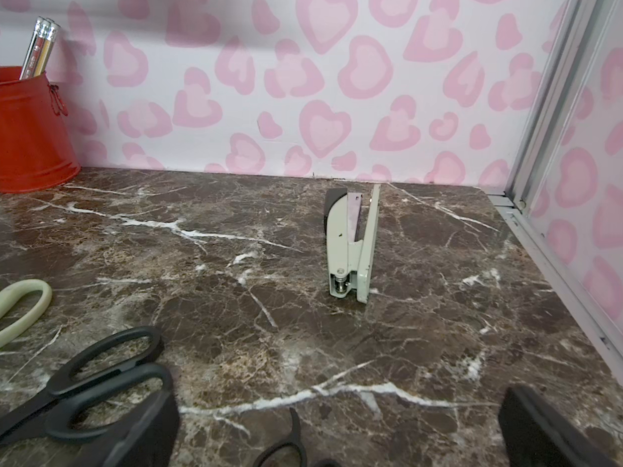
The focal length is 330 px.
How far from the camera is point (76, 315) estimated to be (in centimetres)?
27.5

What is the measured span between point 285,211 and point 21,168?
1.012 ft

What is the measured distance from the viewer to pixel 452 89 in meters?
0.42

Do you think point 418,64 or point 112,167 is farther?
point 112,167

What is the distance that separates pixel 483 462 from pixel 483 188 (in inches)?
14.89

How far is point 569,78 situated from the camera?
385 mm

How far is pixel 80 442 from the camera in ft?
0.66

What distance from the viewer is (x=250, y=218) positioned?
38.1 centimetres

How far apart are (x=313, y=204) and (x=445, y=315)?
0.20 m

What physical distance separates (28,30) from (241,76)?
261 mm

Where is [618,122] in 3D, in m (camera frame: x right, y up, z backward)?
(0.330, 0.111, -0.333)

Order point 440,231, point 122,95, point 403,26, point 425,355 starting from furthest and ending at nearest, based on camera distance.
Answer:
point 122,95, point 403,26, point 440,231, point 425,355

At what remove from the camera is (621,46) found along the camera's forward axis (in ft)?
1.08

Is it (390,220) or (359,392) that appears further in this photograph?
(390,220)

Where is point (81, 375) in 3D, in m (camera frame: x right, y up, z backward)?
(-0.151, -0.087, -0.236)

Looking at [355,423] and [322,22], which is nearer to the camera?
[355,423]

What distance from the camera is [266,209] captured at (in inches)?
15.61

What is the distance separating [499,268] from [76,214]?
448 millimetres

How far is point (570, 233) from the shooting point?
39.7 centimetres

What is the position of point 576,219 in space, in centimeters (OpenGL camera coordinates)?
(32.5, 1.7, -38.9)

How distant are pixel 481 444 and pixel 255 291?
19.2 centimetres

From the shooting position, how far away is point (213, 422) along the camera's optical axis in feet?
0.69

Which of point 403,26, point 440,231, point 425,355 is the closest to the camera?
point 425,355
